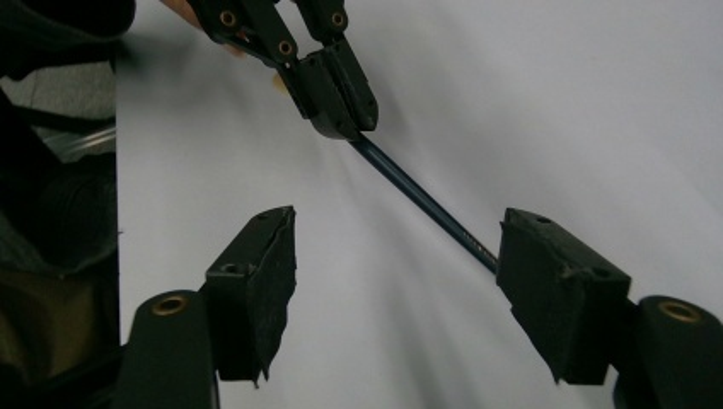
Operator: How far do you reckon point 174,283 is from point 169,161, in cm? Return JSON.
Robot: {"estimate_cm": 8.2}
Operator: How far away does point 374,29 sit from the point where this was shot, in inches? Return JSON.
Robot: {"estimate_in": 10.1}
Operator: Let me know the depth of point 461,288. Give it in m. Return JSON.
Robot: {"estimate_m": 0.164}
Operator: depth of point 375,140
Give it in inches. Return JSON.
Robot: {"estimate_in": 8.3}
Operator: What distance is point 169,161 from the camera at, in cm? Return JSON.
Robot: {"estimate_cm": 22.7}
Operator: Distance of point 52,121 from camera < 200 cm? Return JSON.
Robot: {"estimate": true}
